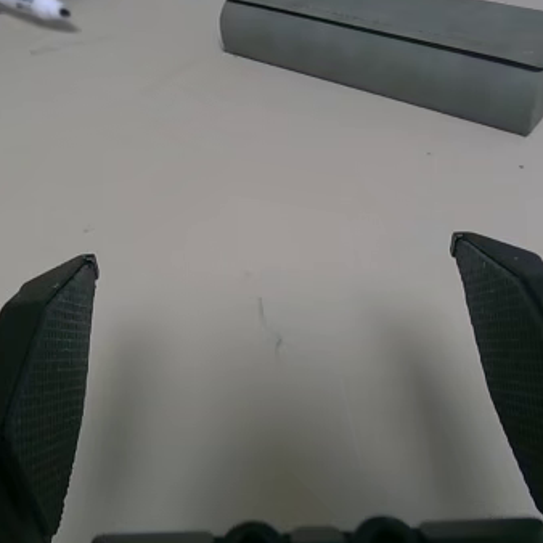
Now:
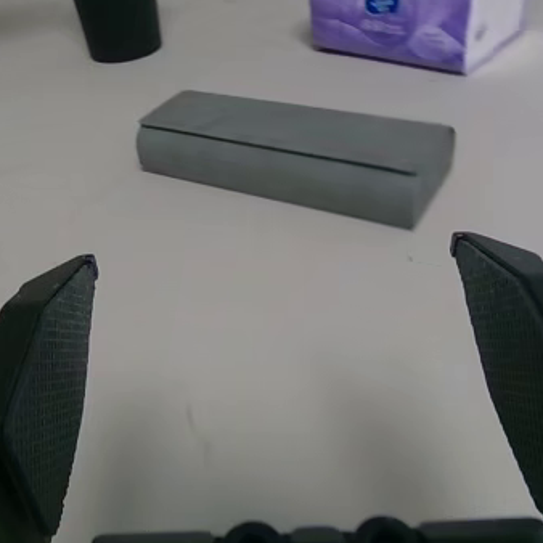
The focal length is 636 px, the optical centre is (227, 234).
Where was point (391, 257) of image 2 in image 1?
[500, 164]
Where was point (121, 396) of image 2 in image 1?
[190, 283]
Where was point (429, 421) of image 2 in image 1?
hidden
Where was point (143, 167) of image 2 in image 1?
[226, 48]
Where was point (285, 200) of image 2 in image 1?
[382, 92]
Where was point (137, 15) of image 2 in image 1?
out of view
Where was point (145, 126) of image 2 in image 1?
[231, 0]
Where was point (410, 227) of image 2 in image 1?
[525, 132]
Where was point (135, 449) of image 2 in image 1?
[203, 339]
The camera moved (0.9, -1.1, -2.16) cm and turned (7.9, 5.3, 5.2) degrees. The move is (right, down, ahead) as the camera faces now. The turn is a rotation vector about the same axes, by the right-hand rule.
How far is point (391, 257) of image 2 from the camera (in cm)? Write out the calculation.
Match in image 1: (500, 164)
Lens distortion: small
Without the rotation = (500, 164) rotated by (-7.9, -5.3, -5.2) degrees = (428, 232)
Shift in x = 428 − 391 = 37 px
Pixels from centre = 428 − 227 = 201 px
Depth = (focal length × move right − pixels from centre × move ahead) ÷ shift = (636 × 0.9 − 201 × (-2.16)) ÷ 37 = (572.4 − (-434.16)) ÷ 37 = 1006.56 ÷ 37 = 27.2 cm
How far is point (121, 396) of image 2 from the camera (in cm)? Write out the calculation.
Match in image 1: (190, 283)
Lens distortion: small
Without the rotation = (190, 283) rotated by (-7.9, -5.3, -5.2) degrees = (138, 380)
Shift in x = 138 − 121 = 17 px
Pixels from centre = 138 − 227 = -89 px
Depth = (focal length × move right − pixels from centre × move ahead) ÷ shift = (636 × 0.9 − (-89) × (-2.16)) ÷ 17 = (572.4 − 192.24) ÷ 17 = 380.16 ÷ 17 = 22.4 cm
